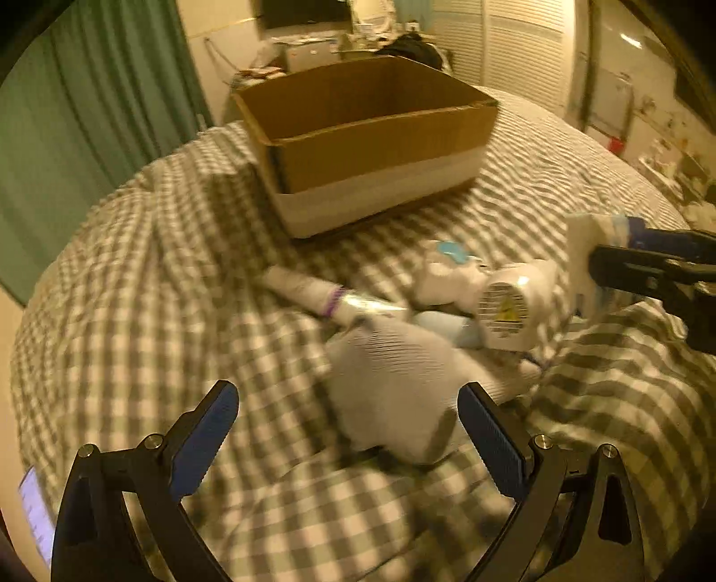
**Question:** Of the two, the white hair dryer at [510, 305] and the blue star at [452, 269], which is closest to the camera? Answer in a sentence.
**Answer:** Of the white hair dryer at [510, 305] and the blue star at [452, 269], the one in front from the camera's view is the white hair dryer.

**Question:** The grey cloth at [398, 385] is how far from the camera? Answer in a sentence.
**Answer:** The grey cloth at [398, 385] is at a depth of 12.4 cm.

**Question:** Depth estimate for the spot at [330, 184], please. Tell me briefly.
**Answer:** The spot at [330, 184] is at a depth of 18.4 cm.

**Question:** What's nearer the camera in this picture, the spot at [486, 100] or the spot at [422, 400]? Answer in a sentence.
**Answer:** Of the spot at [486, 100] and the spot at [422, 400], nearest the camera position is the spot at [422, 400].

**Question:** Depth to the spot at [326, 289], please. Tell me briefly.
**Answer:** The depth at the spot at [326, 289] is 20.0 cm.

